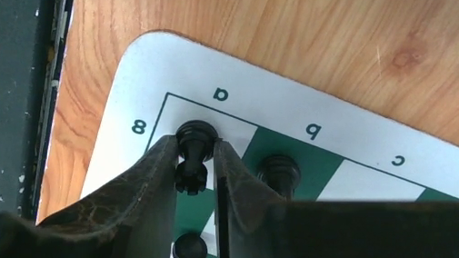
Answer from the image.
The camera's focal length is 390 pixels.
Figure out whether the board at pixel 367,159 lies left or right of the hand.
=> right
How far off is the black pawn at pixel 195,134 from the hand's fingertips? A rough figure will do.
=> about 4 mm
